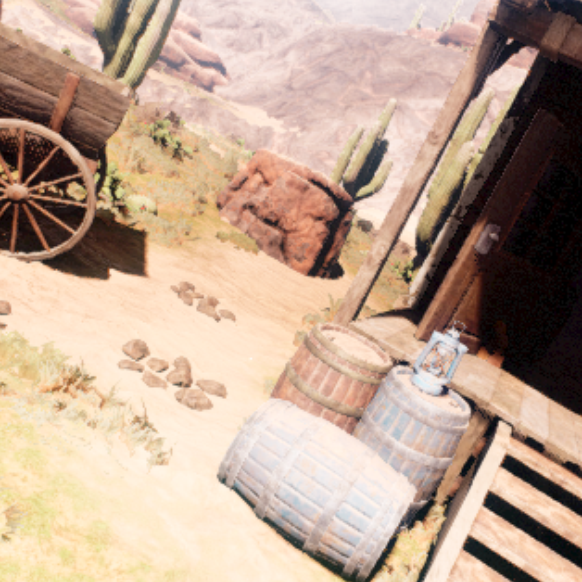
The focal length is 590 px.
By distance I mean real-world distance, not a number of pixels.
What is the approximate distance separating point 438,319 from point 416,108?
35389 millimetres

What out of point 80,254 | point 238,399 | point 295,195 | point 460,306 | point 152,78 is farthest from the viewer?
point 152,78

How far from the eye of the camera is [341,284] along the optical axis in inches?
415

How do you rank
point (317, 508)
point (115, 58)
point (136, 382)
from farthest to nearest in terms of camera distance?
1. point (115, 58)
2. point (136, 382)
3. point (317, 508)

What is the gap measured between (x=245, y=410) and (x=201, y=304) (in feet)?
5.88

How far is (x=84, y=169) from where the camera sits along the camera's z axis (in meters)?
5.17

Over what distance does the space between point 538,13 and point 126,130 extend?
882 centimetres

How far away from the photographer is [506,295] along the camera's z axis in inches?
215

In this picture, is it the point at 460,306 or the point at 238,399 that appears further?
the point at 460,306

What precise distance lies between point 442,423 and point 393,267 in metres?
9.77

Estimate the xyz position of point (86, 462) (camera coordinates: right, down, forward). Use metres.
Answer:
(-1.00, 0.87, 3.09)

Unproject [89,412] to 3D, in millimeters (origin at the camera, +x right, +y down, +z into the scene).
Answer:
(-1123, 703, 3539)

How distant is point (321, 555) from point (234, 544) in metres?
0.50

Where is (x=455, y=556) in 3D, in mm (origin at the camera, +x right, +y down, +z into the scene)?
(946, 1521, 3236)

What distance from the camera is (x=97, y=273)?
19.2ft

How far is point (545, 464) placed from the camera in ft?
13.4

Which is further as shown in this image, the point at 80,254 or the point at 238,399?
the point at 80,254

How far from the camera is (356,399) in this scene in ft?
12.7

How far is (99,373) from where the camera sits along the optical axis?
4.15 meters

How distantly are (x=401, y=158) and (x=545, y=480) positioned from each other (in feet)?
107

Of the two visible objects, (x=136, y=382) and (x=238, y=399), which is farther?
(x=238, y=399)

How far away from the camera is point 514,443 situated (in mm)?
4187

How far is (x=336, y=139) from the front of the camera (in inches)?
1463
